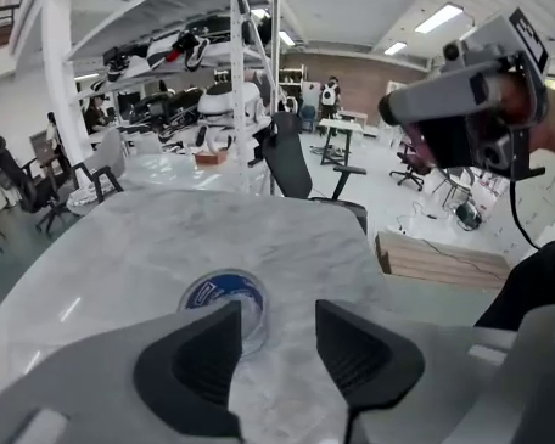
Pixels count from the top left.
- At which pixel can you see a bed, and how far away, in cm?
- I can't spot any bed.
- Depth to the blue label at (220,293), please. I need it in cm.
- about 20.8 cm
